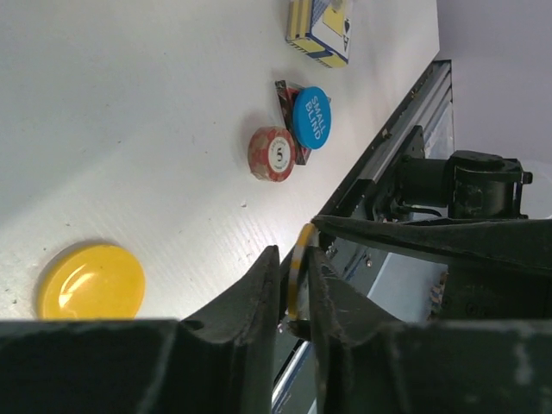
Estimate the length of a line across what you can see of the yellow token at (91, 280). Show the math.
True size: about 4.9 cm
Endpoints: (39, 280), (145, 280)
Size in the image = 145 - 39 = 106 px
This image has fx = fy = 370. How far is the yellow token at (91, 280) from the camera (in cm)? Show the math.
Depth = focal length * true size / size in the image = 370 * 4.9 / 106 = 17.1 cm
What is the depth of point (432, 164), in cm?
46.3
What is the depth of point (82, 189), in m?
0.173
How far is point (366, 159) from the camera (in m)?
0.436
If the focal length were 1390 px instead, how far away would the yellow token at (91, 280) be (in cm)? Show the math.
Depth = focal length * true size / size in the image = 1390 * 4.9 / 106 = 64.3 cm
